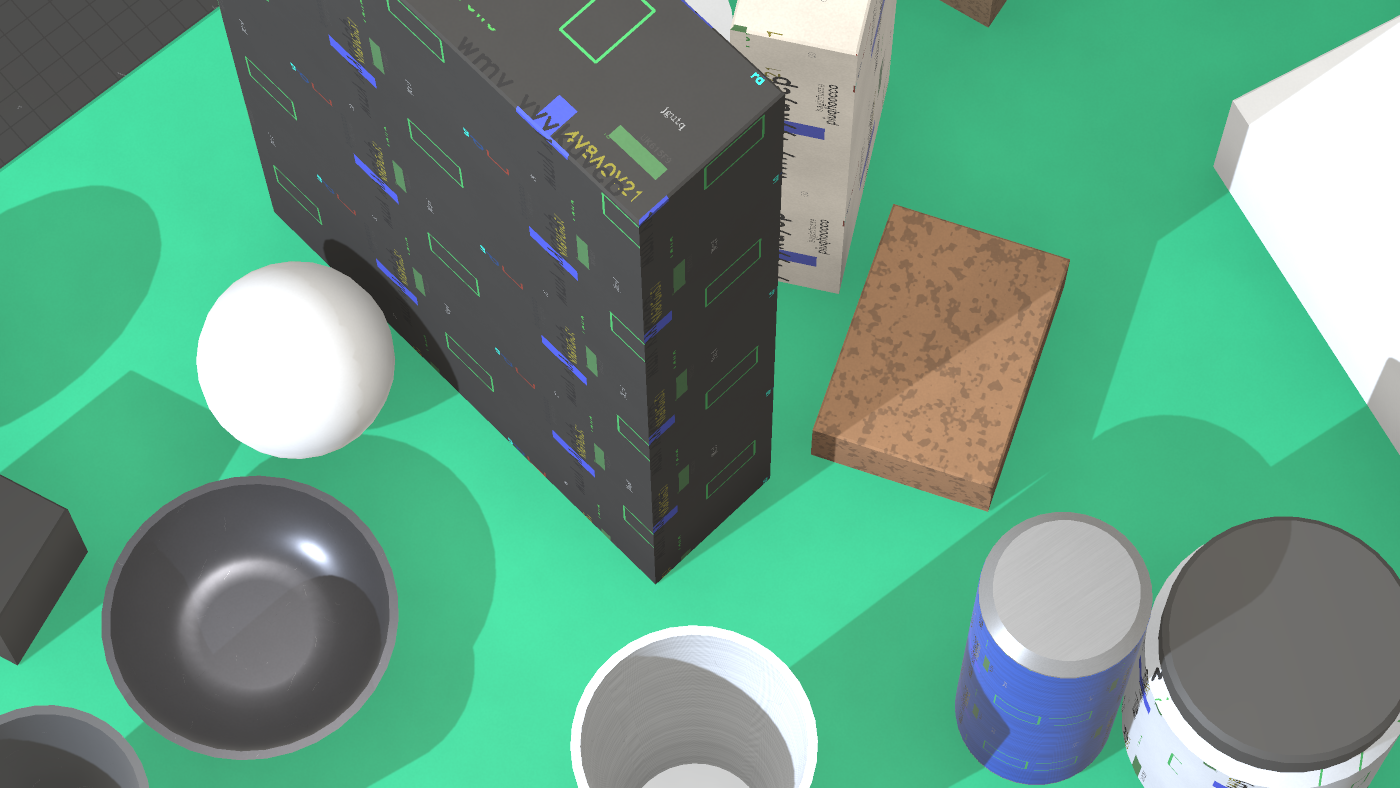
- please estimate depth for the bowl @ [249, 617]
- The distance from the camera to the bowl @ [249, 617] is 1.32 meters.
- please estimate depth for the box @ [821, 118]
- In this image, the depth of the box @ [821, 118] is roughly 1.23 meters.
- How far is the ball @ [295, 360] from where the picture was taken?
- In this image, the depth of the ball @ [295, 360] is roughly 1.29 meters.
